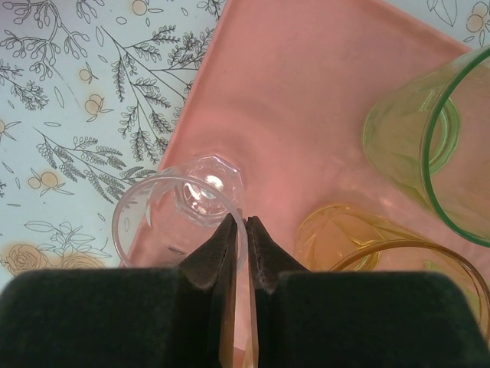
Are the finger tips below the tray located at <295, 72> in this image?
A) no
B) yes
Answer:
B
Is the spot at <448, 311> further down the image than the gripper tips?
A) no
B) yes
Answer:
B
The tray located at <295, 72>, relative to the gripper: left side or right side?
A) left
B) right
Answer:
B
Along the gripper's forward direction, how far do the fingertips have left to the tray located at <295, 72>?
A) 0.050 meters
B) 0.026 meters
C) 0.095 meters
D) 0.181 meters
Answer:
C
